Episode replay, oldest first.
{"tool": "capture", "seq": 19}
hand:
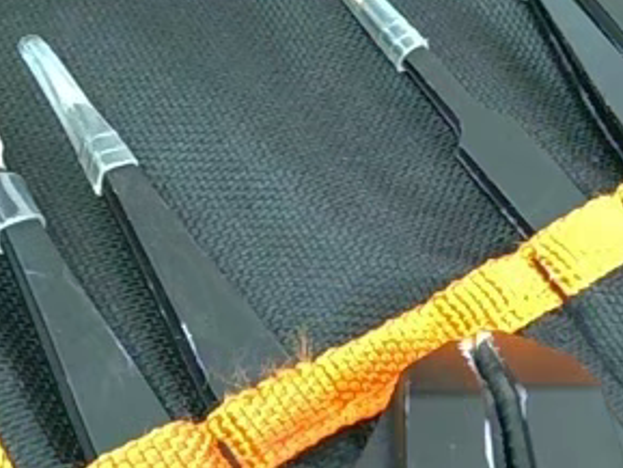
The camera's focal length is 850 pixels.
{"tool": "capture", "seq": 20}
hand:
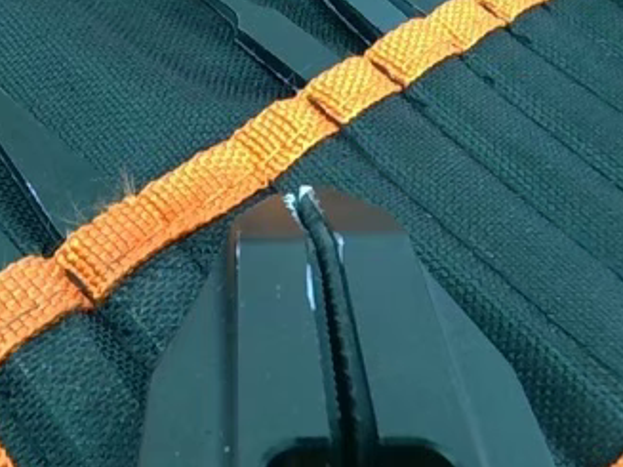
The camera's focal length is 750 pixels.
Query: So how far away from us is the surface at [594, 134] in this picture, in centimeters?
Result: about 14.3 centimetres
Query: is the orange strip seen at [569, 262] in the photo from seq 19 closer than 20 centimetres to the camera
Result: yes
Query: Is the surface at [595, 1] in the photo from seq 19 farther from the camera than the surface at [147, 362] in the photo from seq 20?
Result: yes
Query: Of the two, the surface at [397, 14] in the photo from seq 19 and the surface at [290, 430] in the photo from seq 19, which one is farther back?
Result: the surface at [397, 14] in the photo from seq 19
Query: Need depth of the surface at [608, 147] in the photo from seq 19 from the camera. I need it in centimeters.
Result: about 13.0 centimetres
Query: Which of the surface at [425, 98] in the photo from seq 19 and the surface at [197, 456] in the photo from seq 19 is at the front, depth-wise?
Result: the surface at [197, 456] in the photo from seq 19
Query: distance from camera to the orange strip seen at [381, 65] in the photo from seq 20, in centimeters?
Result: about 14.4 centimetres
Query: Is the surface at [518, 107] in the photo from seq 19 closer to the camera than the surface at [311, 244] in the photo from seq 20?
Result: no
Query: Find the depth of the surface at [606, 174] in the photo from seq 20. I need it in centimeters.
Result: about 13.7 centimetres
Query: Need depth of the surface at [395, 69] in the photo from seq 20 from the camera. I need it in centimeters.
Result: about 14.4 centimetres
